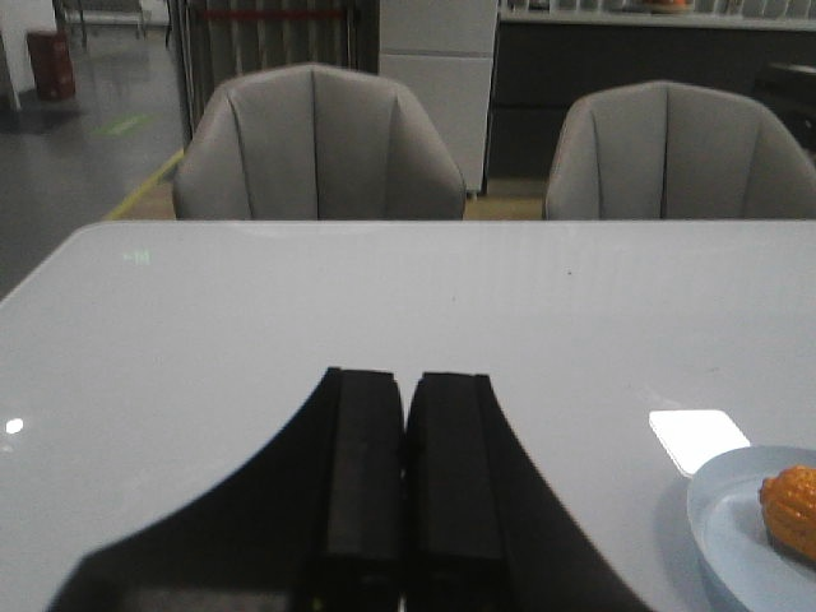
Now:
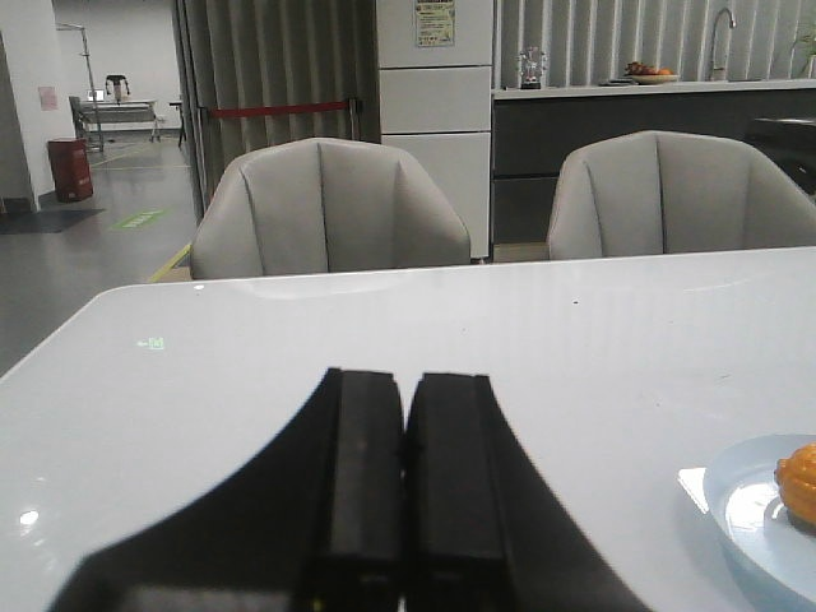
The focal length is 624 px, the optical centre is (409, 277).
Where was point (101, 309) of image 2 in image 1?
[80, 247]
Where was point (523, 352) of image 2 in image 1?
[513, 327]
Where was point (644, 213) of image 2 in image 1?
[646, 170]
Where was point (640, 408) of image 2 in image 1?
[628, 401]
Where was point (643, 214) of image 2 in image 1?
[645, 172]
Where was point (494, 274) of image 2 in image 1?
[486, 233]
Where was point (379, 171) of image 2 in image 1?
[375, 107]
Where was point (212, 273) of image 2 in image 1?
[197, 212]
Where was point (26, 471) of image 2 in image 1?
[0, 437]
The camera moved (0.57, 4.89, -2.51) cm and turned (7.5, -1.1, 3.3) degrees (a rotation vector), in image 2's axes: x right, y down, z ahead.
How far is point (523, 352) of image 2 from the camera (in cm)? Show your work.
Match in image 1: (513, 327)
Lens distortion: small
With the camera's turn undone = (513, 327) rotated by (-7.5, 1.1, -3.3) degrees = (533, 404)
Shift in y = 404 - 352 = 52 px
Pixels from centre = 404 - 277 = 127 px
Depth = (focal length * move down - pixels from centre * move ahead) / shift = (624 * 4.89 - 127 * (-2.51)) / 52 = (3051.36 - (-318.77)) / 52 = 3370.13 / 52 = 64.8 cm
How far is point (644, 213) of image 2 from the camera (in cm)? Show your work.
Match in image 1: (646, 170)
Lens distortion: small
With the camera's turn undone = (646, 170) rotated by (-7.5, 1.1, -3.3) degrees = (652, 239)
Shift in y = 239 - 213 = 26 px
Pixels from centre = 239 - 277 = -38 px
Depth = (focal length * move down - pixels from centre * move ahead) / shift = (624 * 4.89 - (-38) * (-2.51)) / 26 = (3051.36 - 95.38) / 26 = 2955.98 / 26 = 113.7 cm
